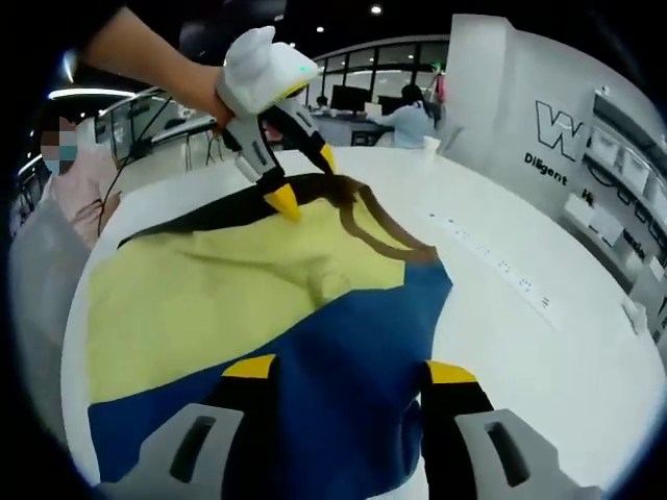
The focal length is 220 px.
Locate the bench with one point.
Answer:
(542, 344)

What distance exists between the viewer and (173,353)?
124mm

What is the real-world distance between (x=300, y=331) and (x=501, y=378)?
0.570 feet

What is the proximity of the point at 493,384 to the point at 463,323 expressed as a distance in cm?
6.8

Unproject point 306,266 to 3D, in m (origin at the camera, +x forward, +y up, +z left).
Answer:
(0.207, -0.005, 0.038)

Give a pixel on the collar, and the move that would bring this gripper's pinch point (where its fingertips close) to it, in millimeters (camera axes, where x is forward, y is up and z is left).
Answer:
(386,234), offset (136, 87, -36)

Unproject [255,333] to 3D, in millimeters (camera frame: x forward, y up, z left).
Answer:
(153, -56, 70)

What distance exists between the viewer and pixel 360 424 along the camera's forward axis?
0.10 metres

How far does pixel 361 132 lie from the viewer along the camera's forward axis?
189.7cm

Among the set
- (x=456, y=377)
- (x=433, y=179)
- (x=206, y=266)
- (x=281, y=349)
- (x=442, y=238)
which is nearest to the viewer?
(x=456, y=377)

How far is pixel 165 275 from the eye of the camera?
182 millimetres

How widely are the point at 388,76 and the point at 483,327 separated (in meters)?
4.48

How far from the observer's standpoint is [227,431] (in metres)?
0.05

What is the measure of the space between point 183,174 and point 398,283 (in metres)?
0.59

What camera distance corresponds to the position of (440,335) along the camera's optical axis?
0.557ft

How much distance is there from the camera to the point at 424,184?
18.34 inches

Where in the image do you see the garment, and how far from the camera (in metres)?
[240,281], 0.191 metres

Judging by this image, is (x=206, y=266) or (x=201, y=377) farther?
(x=206, y=266)

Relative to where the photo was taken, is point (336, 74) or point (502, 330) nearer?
point (502, 330)

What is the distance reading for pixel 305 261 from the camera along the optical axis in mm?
210
